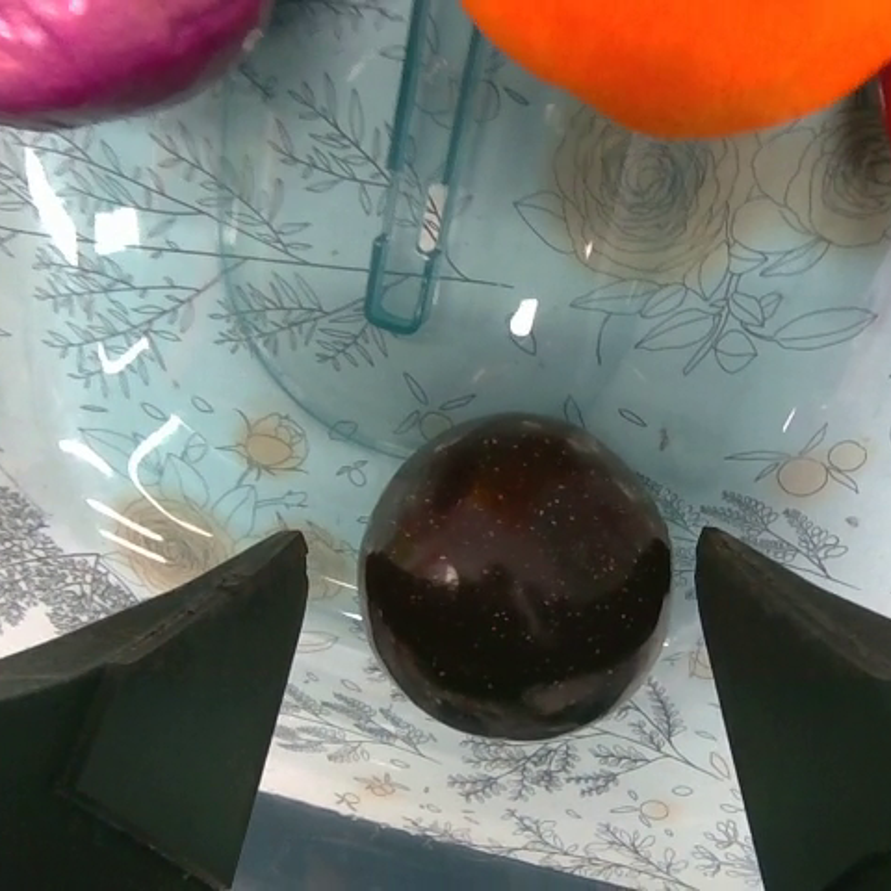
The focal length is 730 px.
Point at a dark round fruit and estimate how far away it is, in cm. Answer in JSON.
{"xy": [516, 565], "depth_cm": 12.6}
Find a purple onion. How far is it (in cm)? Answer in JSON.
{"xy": [21, 64], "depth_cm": 9.8}
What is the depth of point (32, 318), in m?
0.192
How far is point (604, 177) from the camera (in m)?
0.149
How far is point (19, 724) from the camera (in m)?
0.063
